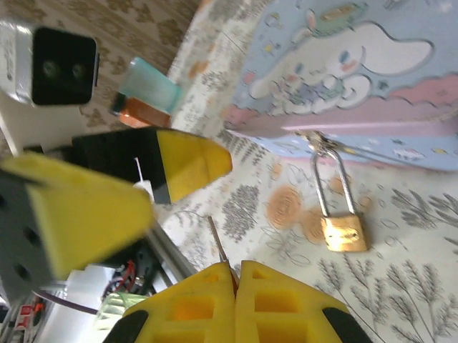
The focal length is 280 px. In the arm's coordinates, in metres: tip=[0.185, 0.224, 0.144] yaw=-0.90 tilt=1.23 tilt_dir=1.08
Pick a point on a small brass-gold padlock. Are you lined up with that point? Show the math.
Small brass-gold padlock: pixel (343, 234)
Going straight down, the gripper lands at: (395, 310)
Gap right in the picture ≈ -0.010 m
Gap up in the picture ≈ 0.046 m
Picture right, in the arm's axes = (cos(yaw), sin(yaw)) = (cos(-0.90), sin(-0.90)) = (0.622, -0.783)
Picture up, in the arm's axes = (-sin(yaw), cos(yaw)) = (0.783, 0.622)
Move = gap right × picture right + gap up × picture up = -0.010 × (0.622, -0.783) + 0.046 × (0.783, 0.622) = (0.030, 0.036) m
Target = tip + move = (0.185, 0.224) + (0.030, 0.036) = (0.215, 0.260) m
Distance to move = √(0.030² + 0.036²) = 0.047 m
Lined up (within 0.02 m)? 0.047 ≥ 0.02, so no
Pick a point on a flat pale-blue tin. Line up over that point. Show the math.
Flat pale-blue tin: pixel (372, 86)
Going straight down, the gripper lands at: (395, 310)
Gap right in the picture ≈ 0.052 m, ignoring height (the point only appears left of the landing spot because of the viewpoint)
Gap up in the picture ≈ 0.093 m
Picture right, in the arm's axes = (cos(yaw), sin(yaw)) = (cos(-0.90), sin(-0.90)) = (0.622, -0.783)
Picture up, in the arm's axes = (-sin(yaw), cos(yaw)) = (0.783, 0.622)
Move = gap right × picture right + gap up × picture up = 0.052 × (0.622, -0.783) + 0.093 × (0.783, 0.622) = (0.105, 0.017) m
Target = tip + move = (0.185, 0.224) + (0.105, 0.017) = (0.290, 0.241) m
Distance to move = √(0.105² + 0.017²) = 0.106 m
Lined up to begin with (within 0.02 m)? 0.106 ≥ 0.02, so no
